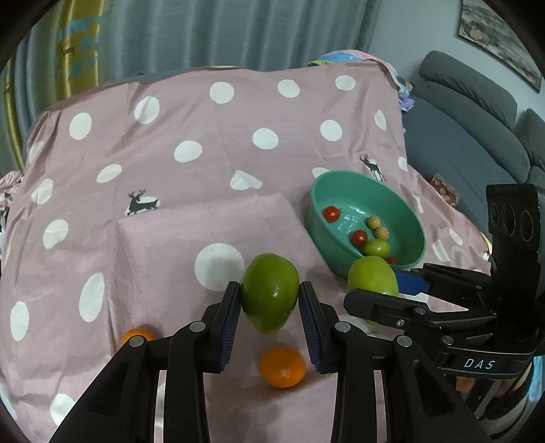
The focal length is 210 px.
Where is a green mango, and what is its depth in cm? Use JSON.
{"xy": [269, 285], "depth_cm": 10.7}
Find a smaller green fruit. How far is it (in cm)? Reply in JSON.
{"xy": [377, 246], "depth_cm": 30.9}
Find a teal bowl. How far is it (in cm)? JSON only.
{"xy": [360, 197], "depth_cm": 38.3}
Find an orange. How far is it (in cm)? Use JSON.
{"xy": [282, 368], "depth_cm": 17.0}
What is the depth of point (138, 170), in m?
0.39
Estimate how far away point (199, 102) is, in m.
0.45
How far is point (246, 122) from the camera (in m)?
0.50
